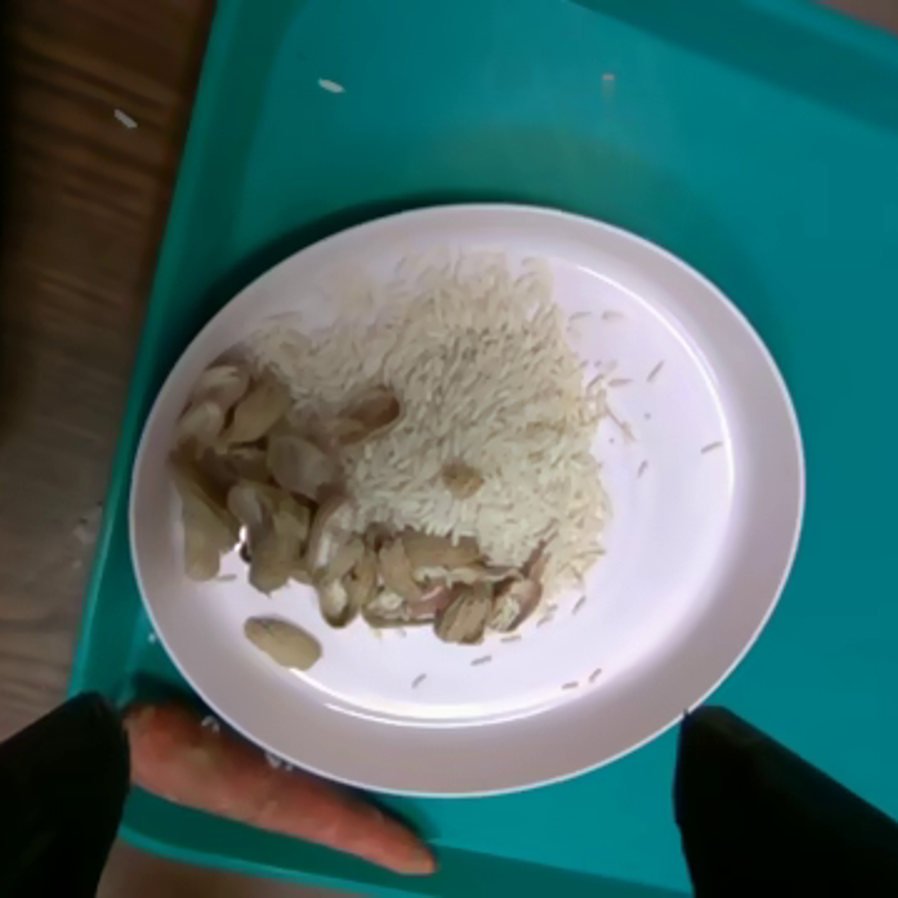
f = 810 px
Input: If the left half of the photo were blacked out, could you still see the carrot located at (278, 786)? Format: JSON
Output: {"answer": "no"}
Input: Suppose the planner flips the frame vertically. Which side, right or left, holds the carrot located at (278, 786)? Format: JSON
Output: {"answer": "left"}
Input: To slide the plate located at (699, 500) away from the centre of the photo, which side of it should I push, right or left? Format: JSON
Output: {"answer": "left"}
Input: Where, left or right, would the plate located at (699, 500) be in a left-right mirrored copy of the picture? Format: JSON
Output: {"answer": "left"}
